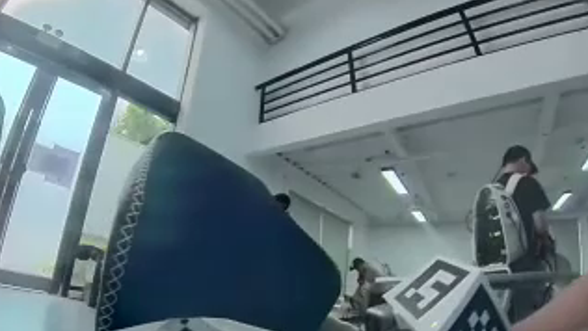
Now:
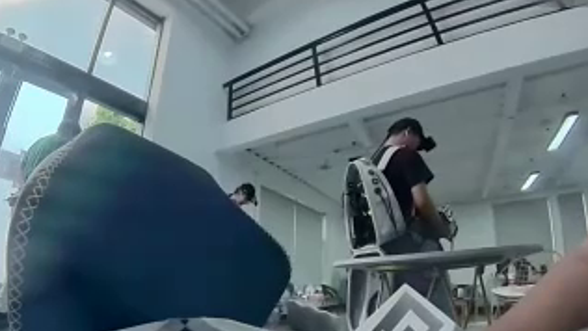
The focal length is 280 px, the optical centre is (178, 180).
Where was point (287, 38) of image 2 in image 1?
[322, 42]
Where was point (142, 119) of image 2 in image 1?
[173, 119]
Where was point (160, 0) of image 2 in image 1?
[195, 0]
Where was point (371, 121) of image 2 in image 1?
[405, 131]
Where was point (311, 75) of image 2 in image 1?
[346, 81]
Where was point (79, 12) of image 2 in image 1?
[113, 9]
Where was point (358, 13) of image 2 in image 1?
[395, 20]
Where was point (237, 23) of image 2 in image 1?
[271, 25]
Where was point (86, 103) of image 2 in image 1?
[119, 100]
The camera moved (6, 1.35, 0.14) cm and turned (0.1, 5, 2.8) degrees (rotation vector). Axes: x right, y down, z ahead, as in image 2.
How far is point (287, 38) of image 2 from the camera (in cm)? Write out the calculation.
In image 1: (322, 42)
Lens distortion: too large to triangulate
Depth by eye ≈ 387.0 cm
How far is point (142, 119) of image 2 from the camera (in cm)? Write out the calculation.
In image 1: (173, 119)
Lens distortion: small
Without the rotation = (173, 119) rotated by (-0.1, -5, -2.8) degrees = (145, 120)
Shift in x = 145 - 142 = 3 px, too small to triangulate
Depth by eye ≈ 372.9 cm
